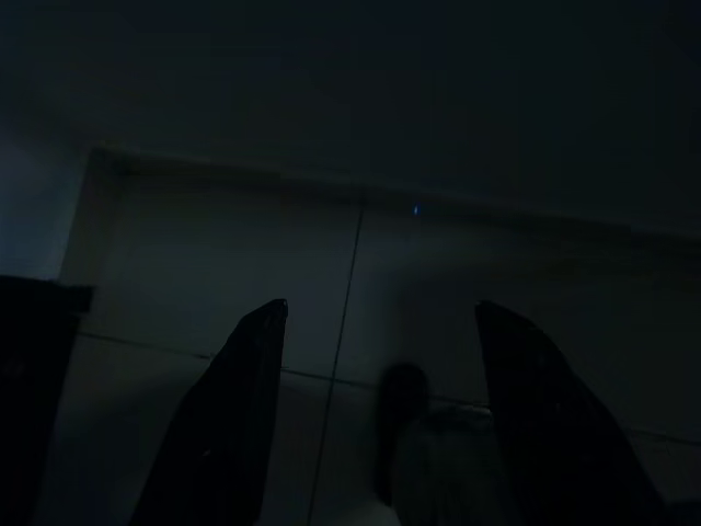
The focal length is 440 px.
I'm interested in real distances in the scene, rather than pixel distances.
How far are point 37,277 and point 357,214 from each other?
44.0 cm

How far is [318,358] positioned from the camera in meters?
0.633

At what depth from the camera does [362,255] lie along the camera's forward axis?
652 millimetres

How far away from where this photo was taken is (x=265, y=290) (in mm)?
651

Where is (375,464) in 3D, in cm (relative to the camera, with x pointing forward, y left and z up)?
(61.6, -3.4, -28.3)

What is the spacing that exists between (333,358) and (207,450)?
1.886 feet

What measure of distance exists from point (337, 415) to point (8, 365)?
1.398 feet

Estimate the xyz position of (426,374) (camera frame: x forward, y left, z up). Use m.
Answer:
(0.624, -0.108, -0.157)

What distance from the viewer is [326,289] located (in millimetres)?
647

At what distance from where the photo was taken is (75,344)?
0.651 metres

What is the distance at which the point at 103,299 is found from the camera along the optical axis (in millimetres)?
662

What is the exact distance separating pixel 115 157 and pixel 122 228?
110mm

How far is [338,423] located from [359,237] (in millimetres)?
271

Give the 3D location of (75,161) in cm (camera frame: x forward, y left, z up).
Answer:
(60.5, 38.6, 14.3)

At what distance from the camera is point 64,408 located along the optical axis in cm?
63.9

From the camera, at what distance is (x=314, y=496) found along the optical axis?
617mm

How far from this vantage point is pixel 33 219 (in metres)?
0.557
